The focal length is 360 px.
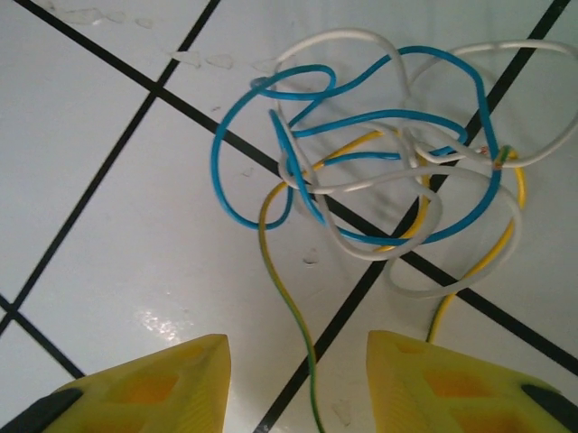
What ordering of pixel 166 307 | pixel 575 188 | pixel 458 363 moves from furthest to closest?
pixel 166 307, pixel 575 188, pixel 458 363

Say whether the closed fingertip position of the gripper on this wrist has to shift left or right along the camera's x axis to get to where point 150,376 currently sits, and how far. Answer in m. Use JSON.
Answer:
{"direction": "left", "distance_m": 0.030}

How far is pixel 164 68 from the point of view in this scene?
13.0 cm

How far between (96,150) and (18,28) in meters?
0.07

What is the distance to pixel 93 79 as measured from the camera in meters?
0.14

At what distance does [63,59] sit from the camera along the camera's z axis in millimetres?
140

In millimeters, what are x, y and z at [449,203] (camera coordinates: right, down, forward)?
(48, -5, 106)

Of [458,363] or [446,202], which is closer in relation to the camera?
[458,363]

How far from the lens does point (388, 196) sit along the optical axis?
0.362 ft

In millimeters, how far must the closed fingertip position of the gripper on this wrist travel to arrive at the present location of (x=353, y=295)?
27

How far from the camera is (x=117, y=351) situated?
124mm

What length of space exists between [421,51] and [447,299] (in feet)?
0.25

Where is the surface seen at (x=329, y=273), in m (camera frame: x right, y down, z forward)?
(0.013, 0.017, 0.112)

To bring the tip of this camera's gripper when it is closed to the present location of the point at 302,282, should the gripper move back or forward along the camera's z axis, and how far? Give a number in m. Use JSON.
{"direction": "forward", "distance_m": 0.020}

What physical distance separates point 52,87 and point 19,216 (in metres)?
0.05

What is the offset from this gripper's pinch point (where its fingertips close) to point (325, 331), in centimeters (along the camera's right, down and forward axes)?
(0.9, 0.0, 1.7)

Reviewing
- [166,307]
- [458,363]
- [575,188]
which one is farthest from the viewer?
[166,307]

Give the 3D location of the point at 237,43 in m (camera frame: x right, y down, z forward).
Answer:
(-0.018, -0.062, 0.125)

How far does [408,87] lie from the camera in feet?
0.37

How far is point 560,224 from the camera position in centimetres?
10.0

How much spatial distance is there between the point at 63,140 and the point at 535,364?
17.5cm

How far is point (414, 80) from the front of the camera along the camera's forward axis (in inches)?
4.41

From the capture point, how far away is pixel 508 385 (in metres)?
0.06

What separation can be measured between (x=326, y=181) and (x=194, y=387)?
72 mm

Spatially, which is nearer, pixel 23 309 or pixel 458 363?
pixel 458 363

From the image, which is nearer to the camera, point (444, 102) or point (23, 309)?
point (444, 102)
